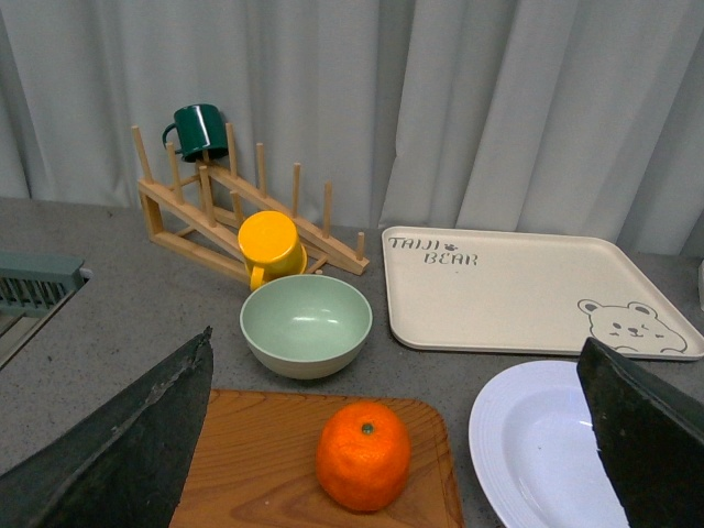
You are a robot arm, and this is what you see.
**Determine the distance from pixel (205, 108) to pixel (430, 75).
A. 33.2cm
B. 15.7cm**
A

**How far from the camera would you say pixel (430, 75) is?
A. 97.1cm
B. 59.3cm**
B

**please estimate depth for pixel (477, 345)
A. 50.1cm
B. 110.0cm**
A

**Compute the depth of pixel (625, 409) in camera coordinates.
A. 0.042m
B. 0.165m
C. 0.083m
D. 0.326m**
C

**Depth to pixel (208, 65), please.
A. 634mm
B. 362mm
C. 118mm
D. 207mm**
A

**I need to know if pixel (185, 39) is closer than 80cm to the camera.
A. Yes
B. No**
A

